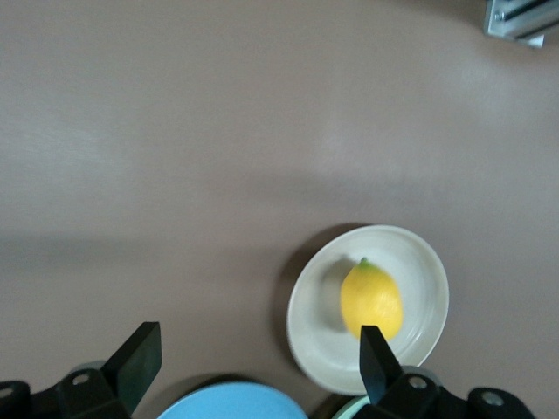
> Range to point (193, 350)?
around 36.3 centimeters
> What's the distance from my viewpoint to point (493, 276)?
around 44.5 centimeters
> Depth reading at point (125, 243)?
around 33.4 centimeters
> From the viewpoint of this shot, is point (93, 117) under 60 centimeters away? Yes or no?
yes
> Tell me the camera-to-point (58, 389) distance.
around 10.1 centimeters
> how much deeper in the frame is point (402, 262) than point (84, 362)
around 6.0 centimeters
